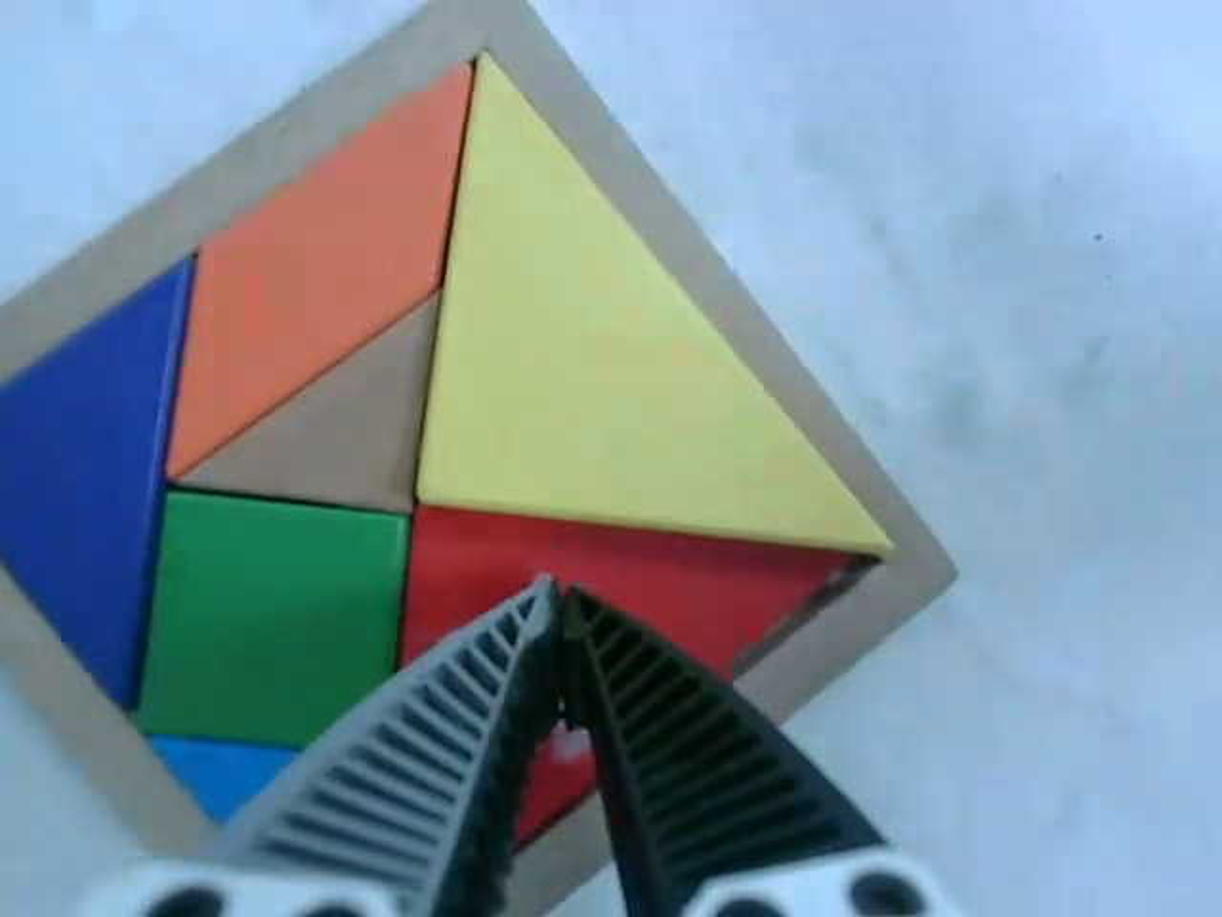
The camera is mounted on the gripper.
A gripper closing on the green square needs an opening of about 3.6cm.
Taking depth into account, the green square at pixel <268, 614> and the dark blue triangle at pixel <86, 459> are 3.4cm apart.
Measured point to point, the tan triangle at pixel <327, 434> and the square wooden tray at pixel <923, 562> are 9.1cm apart.
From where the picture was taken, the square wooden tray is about 13.3cm away.
